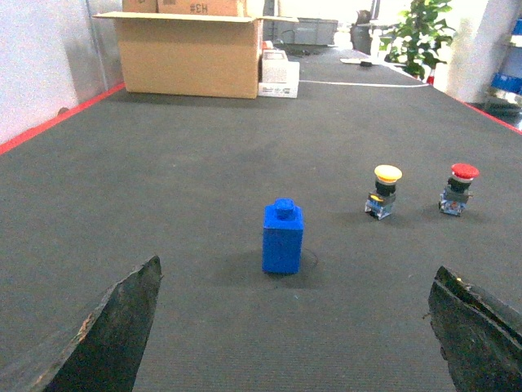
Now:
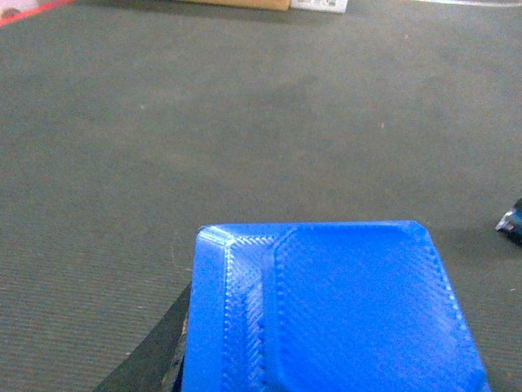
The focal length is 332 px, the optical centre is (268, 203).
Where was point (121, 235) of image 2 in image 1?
[181, 223]
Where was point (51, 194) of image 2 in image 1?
[139, 209]
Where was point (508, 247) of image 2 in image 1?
[369, 218]
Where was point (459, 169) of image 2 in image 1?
[353, 187]
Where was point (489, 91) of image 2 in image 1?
[383, 146]
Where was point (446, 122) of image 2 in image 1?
[352, 165]
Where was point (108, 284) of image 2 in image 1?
[181, 240]
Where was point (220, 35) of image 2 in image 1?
[211, 119]
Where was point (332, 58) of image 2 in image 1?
[286, 130]
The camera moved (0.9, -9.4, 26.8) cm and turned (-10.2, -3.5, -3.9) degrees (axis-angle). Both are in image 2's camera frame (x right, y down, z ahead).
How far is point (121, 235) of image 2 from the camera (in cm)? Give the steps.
Match in image 1: (181, 223)
Lens distortion: small
With the camera's turn undone = (181, 223) rotated by (10.2, 3.5, 3.9) degrees = (203, 159)
Disparity in x = 203 − 121 = 82 px
Pixels from centre = 203 − 268 = -65 px
Depth = (focal length × move right − pixels from centre × move ahead) / disparity = (332 × 0.9 − (-65) × 26.8) / 82 = (298.8 − (-1742)) / 82 = 2040.8 / 82 = 24.9 cm
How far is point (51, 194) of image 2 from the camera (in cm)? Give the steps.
Match in image 1: (139, 209)
Lens distortion: small
With the camera's turn undone = (139, 209) rotated by (10.2, 3.5, 3.9) degrees = (162, 142)
Disparity in x = 162 − 51 = 111 px
Pixels from centre = 162 − 268 = -106 px
Depth = (focal length × move right − pixels from centre × move ahead) / disparity = (332 × 0.9 − (-106) × 26.8) / 111 = (298.8 − (-2840.8)) / 111 = 3139.6 / 111 = 28.3 cm
